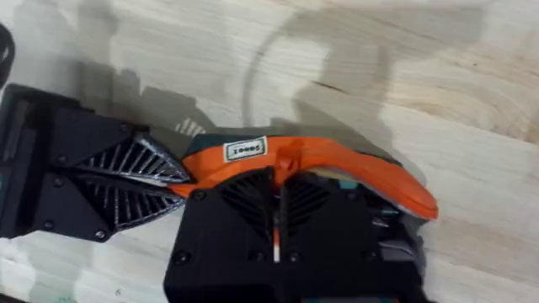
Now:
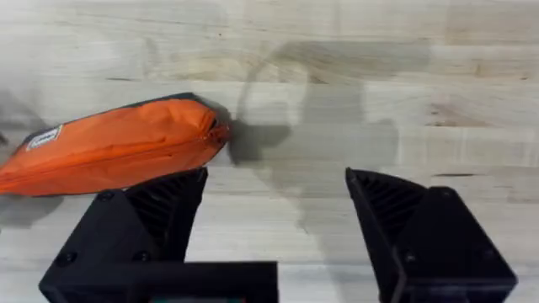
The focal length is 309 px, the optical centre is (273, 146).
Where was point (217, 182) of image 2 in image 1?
hidden
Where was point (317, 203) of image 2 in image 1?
[504, 282]
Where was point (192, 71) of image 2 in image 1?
[421, 99]
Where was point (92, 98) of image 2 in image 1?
[288, 99]
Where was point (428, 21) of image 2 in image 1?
out of view
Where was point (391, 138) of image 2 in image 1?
out of view
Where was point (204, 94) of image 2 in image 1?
[423, 130]
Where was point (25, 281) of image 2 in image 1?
[151, 265]
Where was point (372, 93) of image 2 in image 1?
out of view
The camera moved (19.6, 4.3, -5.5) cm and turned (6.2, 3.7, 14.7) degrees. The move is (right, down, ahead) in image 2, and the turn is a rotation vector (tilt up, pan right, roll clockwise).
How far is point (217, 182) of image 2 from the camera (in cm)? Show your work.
Match in image 1: hidden, so can't triangulate
Estimated depth ≈ 37.1 cm
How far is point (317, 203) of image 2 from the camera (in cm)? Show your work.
Match in image 1: (504, 282)
Lens distortion: small
With the camera's turn undone = (504, 282) rotated by (-6.2, -3.7, -14.7) degrees = (514, 254)
Parallax in x = 514 - 317 = 197 px
Pixels from centre = 514 - 273 = 241 px
Depth = (focal length · move right - pixels from centre · move ahead) / parallax = (309 · 19.6 - 241 · (-5.5)) / 197 = (6056.4 - (-1325.5)) / 197 = 7381.9 / 197 = 37.5 cm
